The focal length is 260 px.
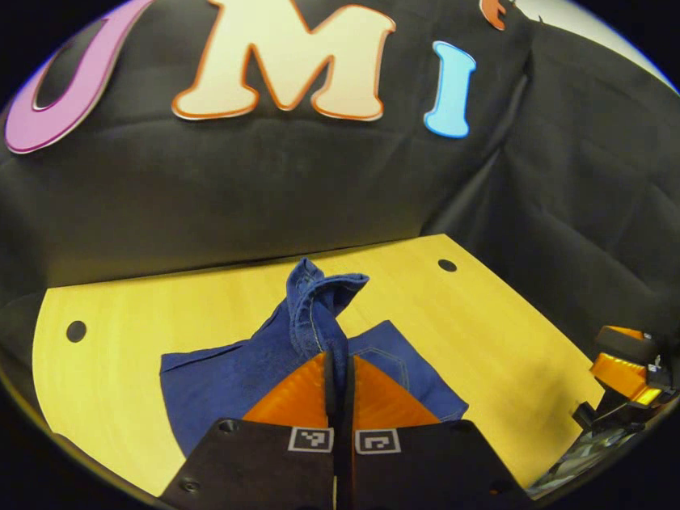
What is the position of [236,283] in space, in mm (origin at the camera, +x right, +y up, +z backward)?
(-166, -51, -389)

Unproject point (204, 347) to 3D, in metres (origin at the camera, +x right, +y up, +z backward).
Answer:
(-0.175, -0.136, -0.282)

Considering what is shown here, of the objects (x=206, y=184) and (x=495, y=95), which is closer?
(x=206, y=184)

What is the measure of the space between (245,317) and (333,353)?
0.25 meters

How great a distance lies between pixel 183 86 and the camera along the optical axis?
7.85 inches

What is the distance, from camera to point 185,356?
260 millimetres

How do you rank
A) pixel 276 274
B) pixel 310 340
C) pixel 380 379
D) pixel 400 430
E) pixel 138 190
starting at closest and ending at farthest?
pixel 400 430 → pixel 380 379 → pixel 310 340 → pixel 138 190 → pixel 276 274

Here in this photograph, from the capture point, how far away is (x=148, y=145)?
228 millimetres

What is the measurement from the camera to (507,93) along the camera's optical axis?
0.45 metres

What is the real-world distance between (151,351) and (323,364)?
286 mm

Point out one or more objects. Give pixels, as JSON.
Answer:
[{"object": "dark blue jeans", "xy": [217, 378]}, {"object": "cuffs", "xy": [318, 292]}, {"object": "yellow wooden table", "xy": [104, 362]}]

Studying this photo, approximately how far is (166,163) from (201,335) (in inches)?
10.36

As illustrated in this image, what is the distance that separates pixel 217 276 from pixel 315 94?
1.138ft

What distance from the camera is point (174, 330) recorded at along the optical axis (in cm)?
28.7

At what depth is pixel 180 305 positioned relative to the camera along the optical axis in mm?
325

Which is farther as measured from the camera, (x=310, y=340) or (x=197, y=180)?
(x=197, y=180)

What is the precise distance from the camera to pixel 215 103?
0.780 feet

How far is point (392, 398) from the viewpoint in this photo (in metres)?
0.09
